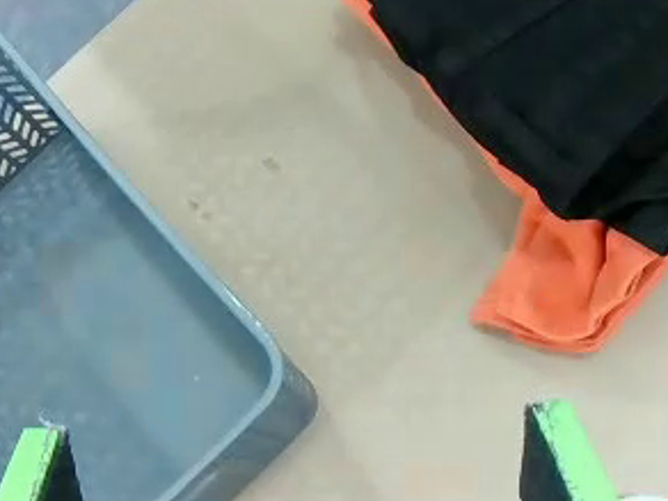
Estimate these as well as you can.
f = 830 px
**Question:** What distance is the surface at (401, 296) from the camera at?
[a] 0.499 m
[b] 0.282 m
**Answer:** [a]

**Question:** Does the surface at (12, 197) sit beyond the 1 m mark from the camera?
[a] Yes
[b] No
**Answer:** [b]

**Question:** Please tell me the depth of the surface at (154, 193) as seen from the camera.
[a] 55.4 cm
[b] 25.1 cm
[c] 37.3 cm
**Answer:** [a]

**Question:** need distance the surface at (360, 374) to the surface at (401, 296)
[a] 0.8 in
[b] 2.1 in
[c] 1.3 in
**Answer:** [b]

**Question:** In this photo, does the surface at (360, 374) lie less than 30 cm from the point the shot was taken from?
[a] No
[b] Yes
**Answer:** [a]

